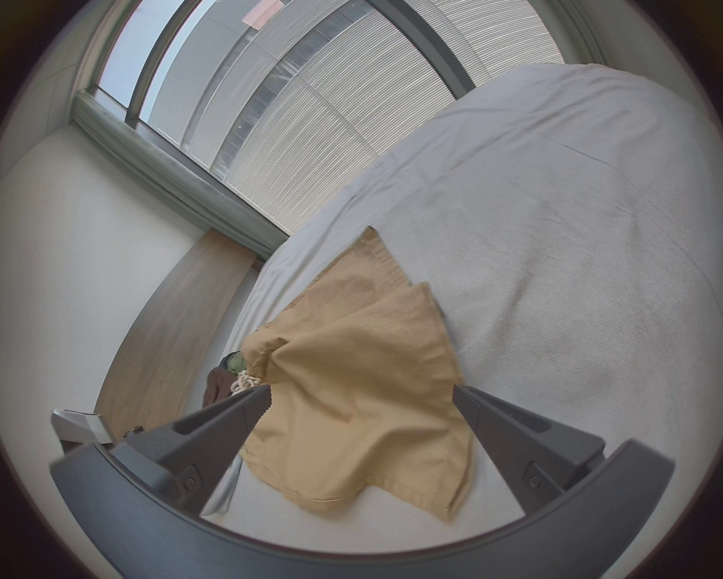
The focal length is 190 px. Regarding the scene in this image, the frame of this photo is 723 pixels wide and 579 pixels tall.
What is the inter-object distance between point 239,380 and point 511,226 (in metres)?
0.526

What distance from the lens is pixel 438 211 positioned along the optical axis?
270 mm

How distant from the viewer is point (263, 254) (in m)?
1.300

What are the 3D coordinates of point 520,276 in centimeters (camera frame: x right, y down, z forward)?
(13.7, -1.1, 13.7)

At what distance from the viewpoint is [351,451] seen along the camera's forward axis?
0.151 metres

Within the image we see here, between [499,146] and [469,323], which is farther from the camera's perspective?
[499,146]

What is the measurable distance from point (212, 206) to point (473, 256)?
4.539ft

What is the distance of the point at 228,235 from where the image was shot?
1147mm

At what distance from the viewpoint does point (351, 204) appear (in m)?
0.607

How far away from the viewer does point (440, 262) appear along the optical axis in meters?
0.217

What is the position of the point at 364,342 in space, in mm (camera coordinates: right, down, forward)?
(3, 45, 163)

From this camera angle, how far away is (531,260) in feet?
0.443

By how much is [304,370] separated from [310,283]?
262mm

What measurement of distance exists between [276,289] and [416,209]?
0.570 meters

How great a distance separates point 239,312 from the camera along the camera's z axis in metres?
1.086

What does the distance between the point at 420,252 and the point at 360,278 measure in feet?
0.333

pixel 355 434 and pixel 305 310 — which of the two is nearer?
pixel 355 434

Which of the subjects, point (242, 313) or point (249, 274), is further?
point (249, 274)

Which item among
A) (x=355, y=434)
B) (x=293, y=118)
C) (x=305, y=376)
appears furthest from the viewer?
(x=293, y=118)

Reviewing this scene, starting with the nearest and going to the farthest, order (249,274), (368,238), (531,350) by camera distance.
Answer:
(531,350) < (368,238) < (249,274)

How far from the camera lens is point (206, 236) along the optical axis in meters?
1.066

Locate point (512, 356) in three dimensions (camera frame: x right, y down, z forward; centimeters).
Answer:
(11.0, 4.8, 11.5)

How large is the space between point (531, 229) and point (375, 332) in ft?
0.591
